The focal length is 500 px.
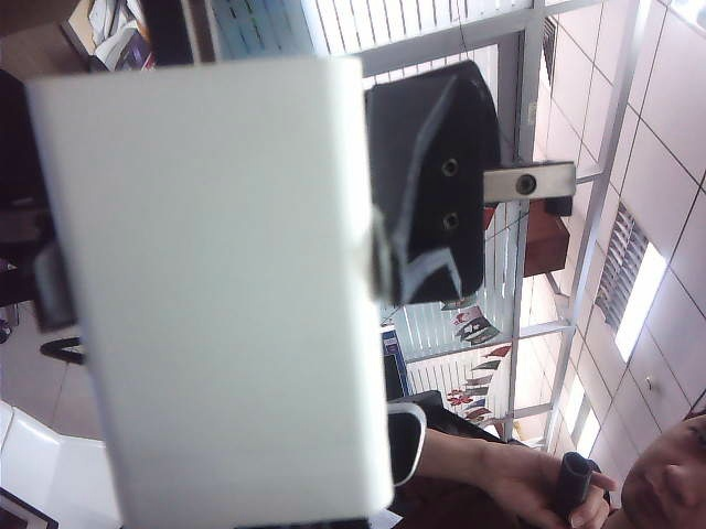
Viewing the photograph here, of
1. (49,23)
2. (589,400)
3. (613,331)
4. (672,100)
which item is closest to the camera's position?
(49,23)

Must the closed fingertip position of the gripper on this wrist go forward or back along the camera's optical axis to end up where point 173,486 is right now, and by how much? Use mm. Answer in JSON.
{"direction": "back", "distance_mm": 19}

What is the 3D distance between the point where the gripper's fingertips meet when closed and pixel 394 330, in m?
2.643

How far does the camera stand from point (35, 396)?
1516 millimetres

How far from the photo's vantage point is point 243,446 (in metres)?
0.075

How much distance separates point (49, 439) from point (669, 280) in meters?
2.439

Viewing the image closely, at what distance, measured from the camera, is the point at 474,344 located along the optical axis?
2933 mm

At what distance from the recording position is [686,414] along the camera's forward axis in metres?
2.364

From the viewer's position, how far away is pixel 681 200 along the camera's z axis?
209.9cm

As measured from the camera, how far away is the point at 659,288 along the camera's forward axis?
7.817 feet

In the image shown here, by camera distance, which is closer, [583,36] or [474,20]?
[474,20]

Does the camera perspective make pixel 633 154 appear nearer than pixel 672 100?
No

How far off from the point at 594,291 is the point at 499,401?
3.176 feet

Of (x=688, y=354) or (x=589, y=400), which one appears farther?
(x=589, y=400)

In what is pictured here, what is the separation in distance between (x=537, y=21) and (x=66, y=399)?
2.016m

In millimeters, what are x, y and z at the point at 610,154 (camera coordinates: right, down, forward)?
(1071, -479, 2178)

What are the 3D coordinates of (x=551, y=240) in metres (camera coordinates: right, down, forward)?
(1.045, -0.137, 2.788)

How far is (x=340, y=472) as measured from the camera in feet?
0.250

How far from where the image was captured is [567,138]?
2.879 m

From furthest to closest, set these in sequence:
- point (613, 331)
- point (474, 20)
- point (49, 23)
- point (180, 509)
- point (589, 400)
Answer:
point (589, 400) → point (613, 331) → point (474, 20) → point (49, 23) → point (180, 509)

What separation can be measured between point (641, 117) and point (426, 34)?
116.2 centimetres

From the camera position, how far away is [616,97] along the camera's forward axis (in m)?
2.024

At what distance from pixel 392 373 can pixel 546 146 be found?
5.698 feet

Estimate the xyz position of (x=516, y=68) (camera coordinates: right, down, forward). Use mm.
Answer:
(568, -725, 1855)

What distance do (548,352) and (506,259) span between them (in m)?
1.081

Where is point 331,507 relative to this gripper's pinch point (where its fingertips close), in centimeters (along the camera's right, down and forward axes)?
(0.5, -0.1, -1.9)

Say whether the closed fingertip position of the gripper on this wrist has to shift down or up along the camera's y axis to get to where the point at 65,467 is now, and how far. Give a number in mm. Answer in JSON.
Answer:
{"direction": "down", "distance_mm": 227}
